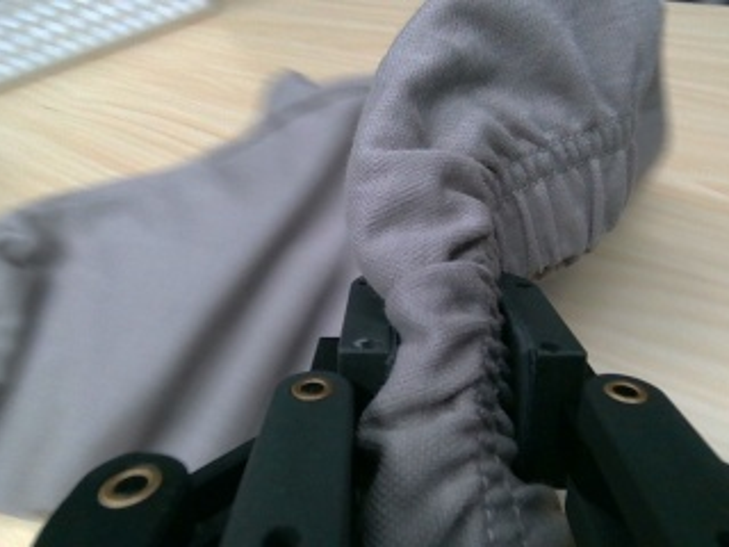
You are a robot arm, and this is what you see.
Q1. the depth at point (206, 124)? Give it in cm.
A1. 33.7 cm

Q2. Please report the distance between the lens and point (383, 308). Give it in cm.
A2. 9.2 cm

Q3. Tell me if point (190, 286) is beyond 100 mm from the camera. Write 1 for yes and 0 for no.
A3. 1

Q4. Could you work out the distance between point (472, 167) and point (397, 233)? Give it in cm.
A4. 2.3 cm

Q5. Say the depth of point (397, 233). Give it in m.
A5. 0.092 m

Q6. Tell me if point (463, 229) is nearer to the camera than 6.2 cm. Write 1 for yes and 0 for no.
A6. 0

